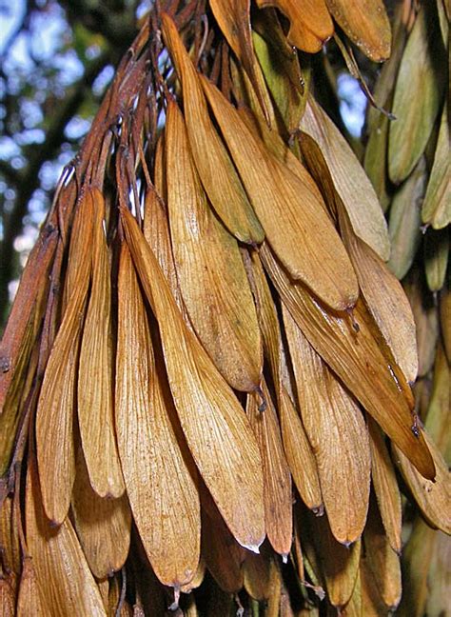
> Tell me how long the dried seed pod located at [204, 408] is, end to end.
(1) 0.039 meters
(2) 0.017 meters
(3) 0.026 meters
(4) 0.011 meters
(1) 0.039 meters
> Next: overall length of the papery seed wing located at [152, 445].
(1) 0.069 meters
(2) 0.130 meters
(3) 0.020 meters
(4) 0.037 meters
(4) 0.037 meters
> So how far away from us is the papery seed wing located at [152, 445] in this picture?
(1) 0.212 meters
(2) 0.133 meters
(2) 0.133 meters
